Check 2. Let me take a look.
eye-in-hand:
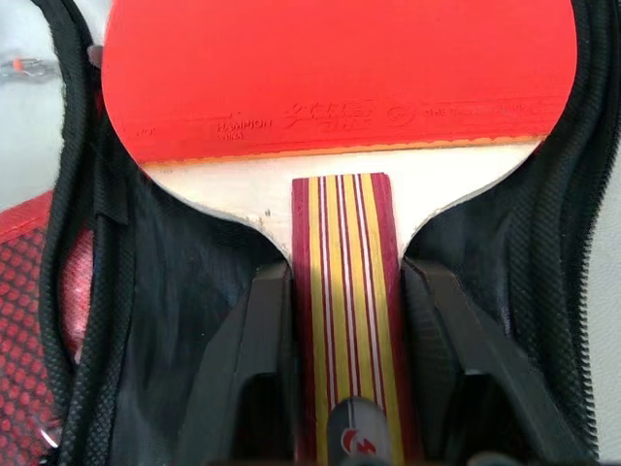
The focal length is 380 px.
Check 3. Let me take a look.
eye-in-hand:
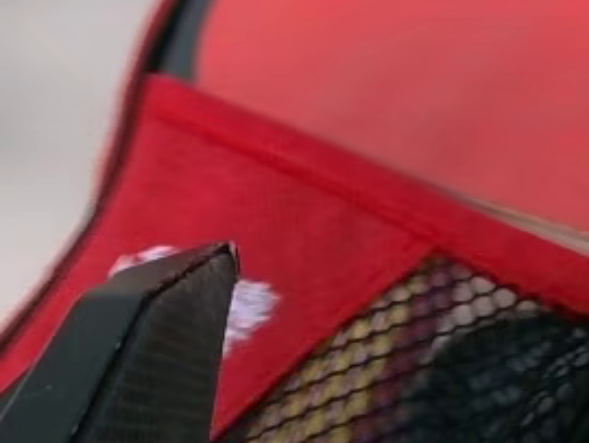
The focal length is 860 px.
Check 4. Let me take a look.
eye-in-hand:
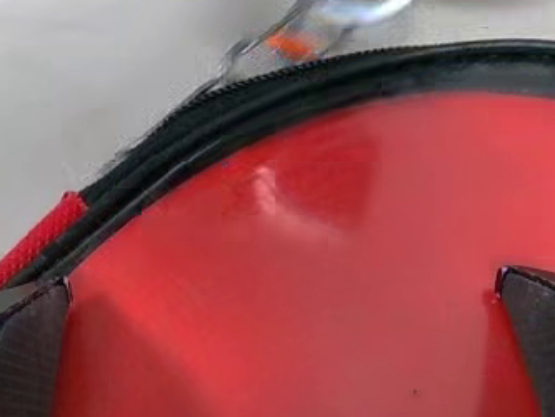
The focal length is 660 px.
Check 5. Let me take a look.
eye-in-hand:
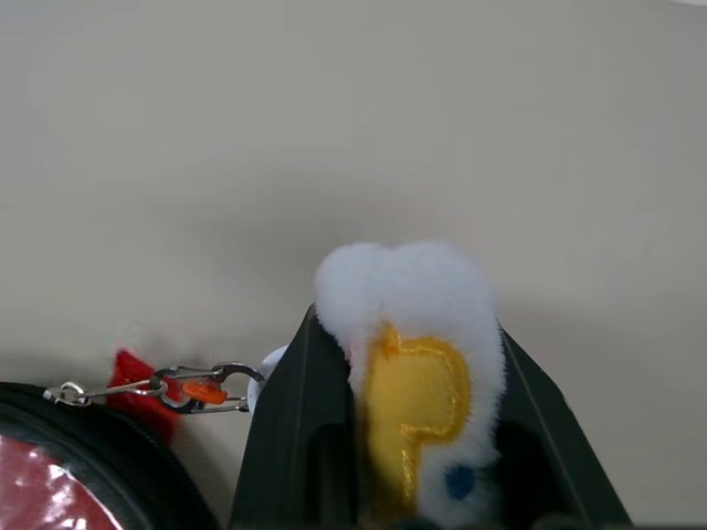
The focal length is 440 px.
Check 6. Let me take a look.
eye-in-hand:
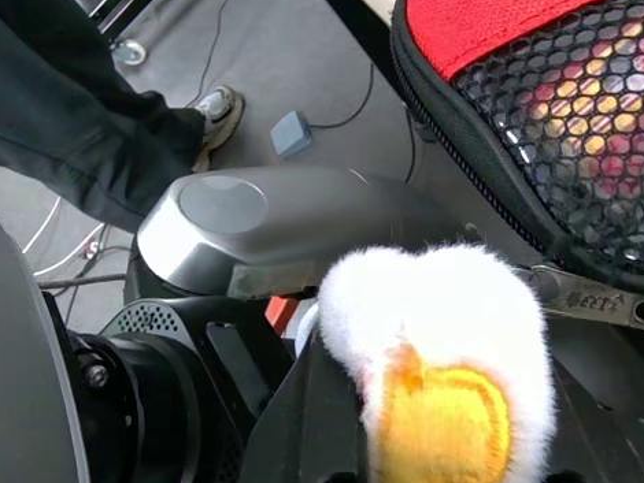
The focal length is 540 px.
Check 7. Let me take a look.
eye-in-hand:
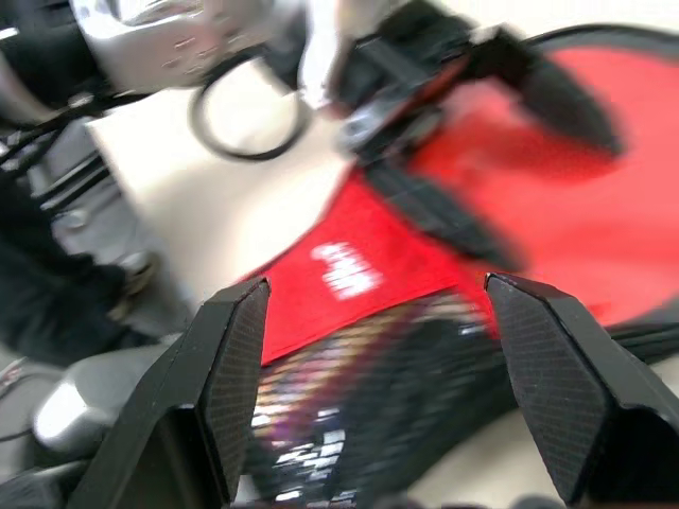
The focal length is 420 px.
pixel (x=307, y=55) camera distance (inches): 7.6
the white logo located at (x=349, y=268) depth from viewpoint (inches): 8.0
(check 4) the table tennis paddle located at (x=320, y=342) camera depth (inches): 4.0
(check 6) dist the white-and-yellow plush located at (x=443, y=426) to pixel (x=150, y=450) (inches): 4.9
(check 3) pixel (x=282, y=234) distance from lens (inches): 7.0
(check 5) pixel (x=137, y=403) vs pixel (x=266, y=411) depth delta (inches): 3.1
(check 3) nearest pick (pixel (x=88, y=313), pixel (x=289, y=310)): pixel (x=88, y=313)
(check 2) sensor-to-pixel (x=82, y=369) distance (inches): 4.0
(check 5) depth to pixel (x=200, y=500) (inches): 5.2
